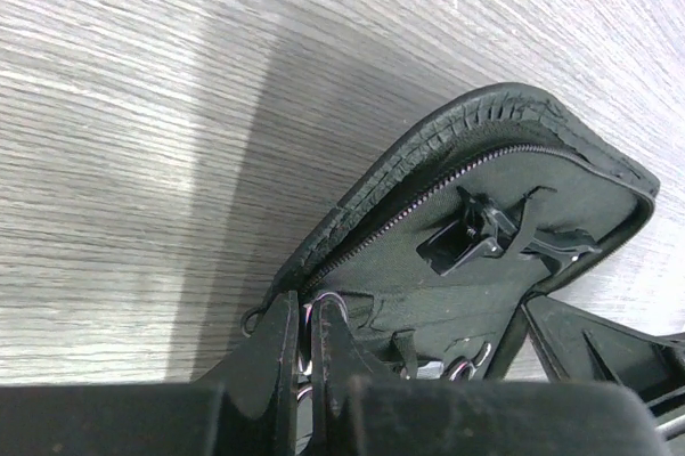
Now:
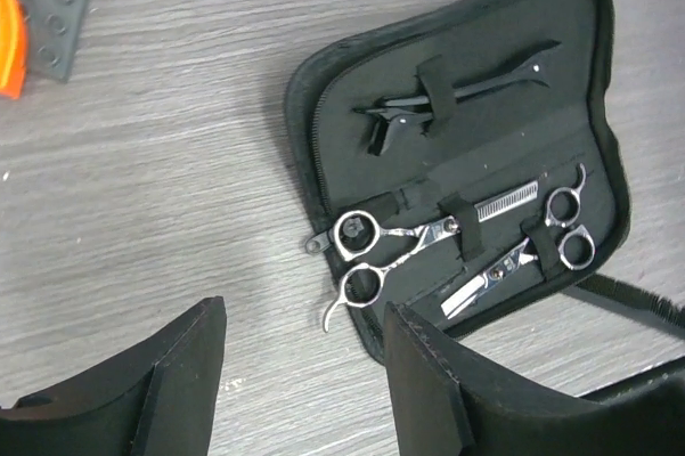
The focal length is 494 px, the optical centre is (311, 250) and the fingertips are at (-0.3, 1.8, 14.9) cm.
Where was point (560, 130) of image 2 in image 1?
[500, 302]
